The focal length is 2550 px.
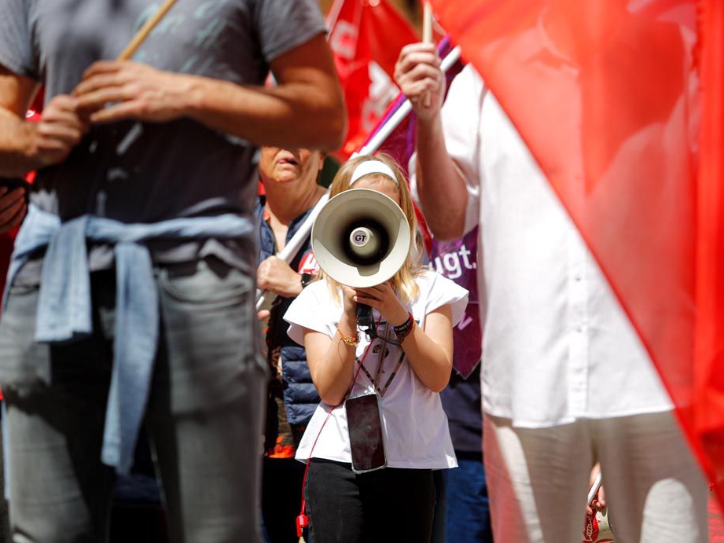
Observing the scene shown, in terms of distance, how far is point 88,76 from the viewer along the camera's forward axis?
4.58 meters

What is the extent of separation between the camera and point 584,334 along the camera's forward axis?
5.61 meters

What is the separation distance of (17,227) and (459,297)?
7.33 ft

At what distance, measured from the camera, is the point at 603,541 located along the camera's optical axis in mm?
7743

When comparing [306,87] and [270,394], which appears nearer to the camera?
[306,87]

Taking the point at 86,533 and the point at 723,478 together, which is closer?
the point at 86,533

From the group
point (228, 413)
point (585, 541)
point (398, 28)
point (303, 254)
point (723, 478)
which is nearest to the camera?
point (228, 413)

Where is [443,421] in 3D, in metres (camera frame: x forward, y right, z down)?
(7.64, 0.25, 0.45)

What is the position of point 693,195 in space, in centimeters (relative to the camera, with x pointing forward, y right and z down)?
(560, 73, -17)

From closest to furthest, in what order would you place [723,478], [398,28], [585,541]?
[723,478] → [585,541] → [398,28]

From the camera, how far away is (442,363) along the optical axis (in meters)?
7.44

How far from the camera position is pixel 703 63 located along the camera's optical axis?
18.4 ft

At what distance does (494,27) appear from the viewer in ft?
19.1

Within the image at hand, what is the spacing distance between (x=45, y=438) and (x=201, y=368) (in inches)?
12.5

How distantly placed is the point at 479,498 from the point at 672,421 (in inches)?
123

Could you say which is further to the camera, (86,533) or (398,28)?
(398,28)

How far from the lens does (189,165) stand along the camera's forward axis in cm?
464

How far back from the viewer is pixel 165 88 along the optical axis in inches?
177

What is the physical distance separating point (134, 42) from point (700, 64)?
1535 millimetres

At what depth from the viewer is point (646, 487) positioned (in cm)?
554

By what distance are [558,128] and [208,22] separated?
1.21 m

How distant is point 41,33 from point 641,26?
143 centimetres

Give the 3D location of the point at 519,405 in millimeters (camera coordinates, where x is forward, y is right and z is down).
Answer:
(5637, 348, 298)
